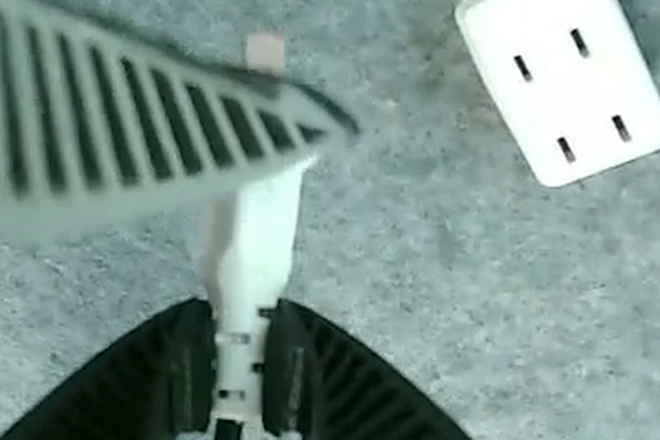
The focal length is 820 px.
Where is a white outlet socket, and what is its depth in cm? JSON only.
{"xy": [563, 81], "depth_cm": 16.9}
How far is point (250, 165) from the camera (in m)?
0.083
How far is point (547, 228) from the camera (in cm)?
20.9
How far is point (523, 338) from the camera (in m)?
0.226
